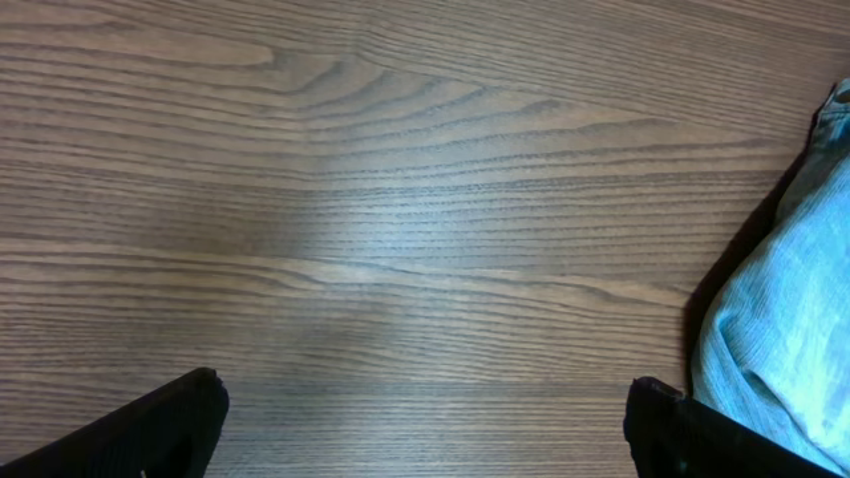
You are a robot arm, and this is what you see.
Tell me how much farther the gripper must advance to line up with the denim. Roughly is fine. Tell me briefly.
Looks like 15 cm.
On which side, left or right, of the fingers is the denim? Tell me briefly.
Right for the denim.
